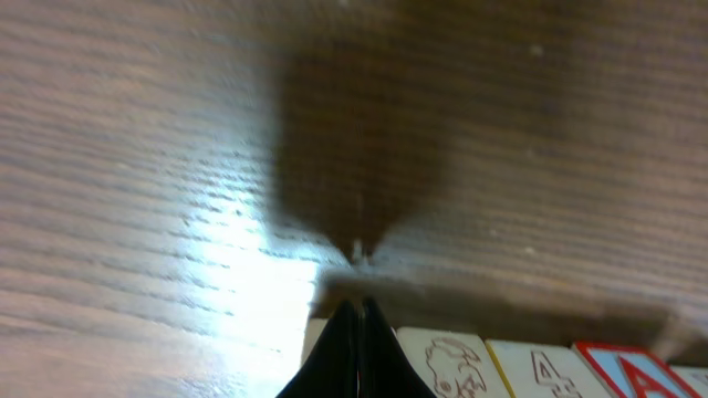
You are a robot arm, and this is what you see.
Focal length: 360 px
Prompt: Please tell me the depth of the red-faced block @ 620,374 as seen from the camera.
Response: 11.1 cm

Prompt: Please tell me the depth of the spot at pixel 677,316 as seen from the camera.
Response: 12.0 cm

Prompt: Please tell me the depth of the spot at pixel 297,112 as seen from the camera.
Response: 9.6 cm

